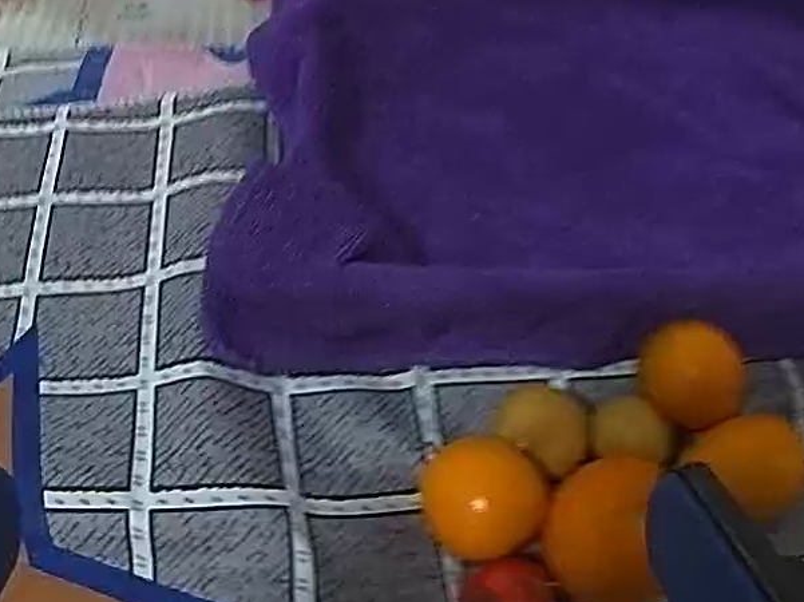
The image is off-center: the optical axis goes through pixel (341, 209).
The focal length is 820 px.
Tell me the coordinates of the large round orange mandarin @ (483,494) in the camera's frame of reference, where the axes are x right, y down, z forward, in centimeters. 3.7, 6.2, 19.4
